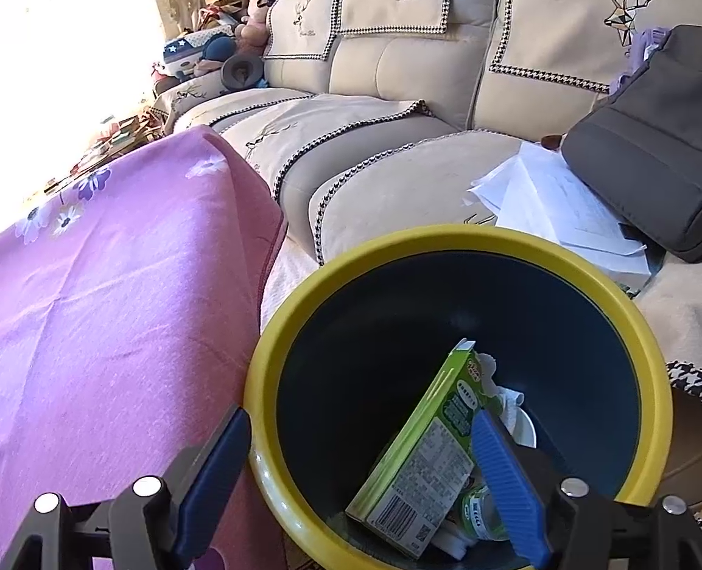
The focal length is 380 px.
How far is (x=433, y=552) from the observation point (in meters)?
0.250

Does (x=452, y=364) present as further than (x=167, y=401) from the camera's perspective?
Yes

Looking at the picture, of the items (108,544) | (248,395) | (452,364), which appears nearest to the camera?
(108,544)

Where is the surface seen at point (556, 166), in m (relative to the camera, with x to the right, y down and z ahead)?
(0.326, -0.197, 0.515)

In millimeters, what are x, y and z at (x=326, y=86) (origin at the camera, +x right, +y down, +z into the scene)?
(-108, -863, 1455)

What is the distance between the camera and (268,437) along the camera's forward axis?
0.549ft

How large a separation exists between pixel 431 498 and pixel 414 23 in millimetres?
1272

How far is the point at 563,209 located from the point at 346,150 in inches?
22.18

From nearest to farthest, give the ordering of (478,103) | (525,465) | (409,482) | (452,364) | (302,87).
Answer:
(525,465) < (409,482) < (452,364) < (478,103) < (302,87)

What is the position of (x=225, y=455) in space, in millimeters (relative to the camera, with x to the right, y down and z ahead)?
(-34, 45, 89)

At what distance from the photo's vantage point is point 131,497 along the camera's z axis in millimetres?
62

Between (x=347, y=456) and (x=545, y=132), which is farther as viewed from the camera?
(x=545, y=132)

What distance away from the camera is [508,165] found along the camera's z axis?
0.519 m

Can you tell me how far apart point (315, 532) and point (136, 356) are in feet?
0.384

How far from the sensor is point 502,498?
0.081 metres

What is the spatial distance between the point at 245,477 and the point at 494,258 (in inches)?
8.19

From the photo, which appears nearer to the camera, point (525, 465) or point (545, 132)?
point (525, 465)

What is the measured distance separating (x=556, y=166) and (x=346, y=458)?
53.0cm

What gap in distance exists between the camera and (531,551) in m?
0.058

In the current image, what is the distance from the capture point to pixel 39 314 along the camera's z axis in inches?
8.13

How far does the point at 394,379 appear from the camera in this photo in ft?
0.993

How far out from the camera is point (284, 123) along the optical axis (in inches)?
41.32

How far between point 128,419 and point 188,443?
0.033 m
